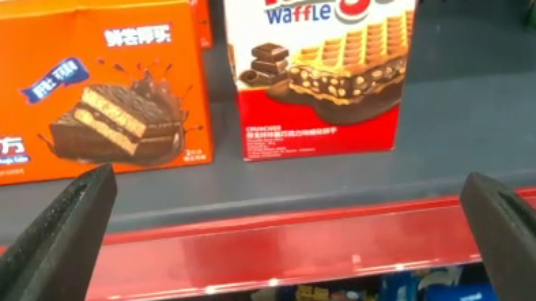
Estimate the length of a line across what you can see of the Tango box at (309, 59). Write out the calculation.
Real span ≈ 10.1 cm
Edge pixels: (229, 59), (408, 59)
Span in the image = 408 - 229 = 179 px
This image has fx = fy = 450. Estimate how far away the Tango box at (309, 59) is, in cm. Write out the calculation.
Distance from the camera = focal length · real span / span in the image = 450 · 10.1 / 179 = 25.4 cm
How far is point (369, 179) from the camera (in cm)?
27.1
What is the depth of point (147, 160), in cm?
28.4
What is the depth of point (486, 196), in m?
0.114
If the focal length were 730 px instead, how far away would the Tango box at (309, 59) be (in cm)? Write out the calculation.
Distance from the camera = focal length · real span / span in the image = 730 · 10.1 / 179 = 41.2 cm
